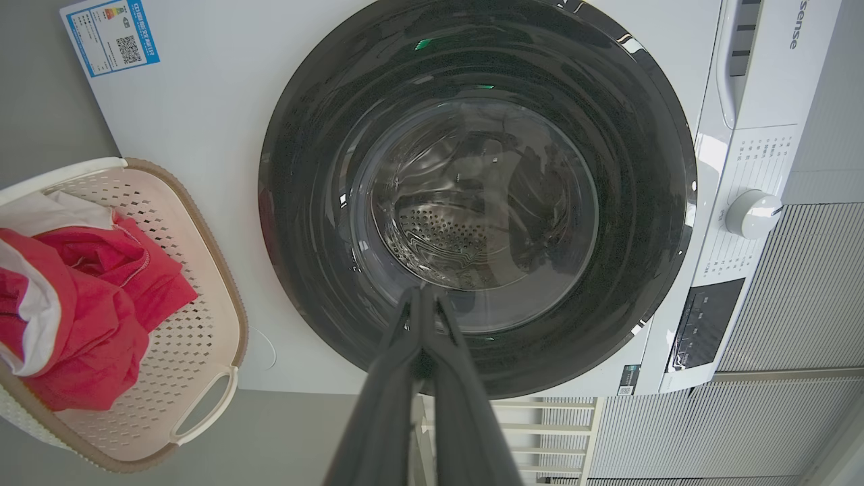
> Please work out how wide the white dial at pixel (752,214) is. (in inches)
about 2.0 in
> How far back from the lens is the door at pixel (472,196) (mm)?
about 404 mm
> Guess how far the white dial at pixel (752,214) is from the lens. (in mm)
about 333 mm
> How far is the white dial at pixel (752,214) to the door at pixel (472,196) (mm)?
about 298 mm
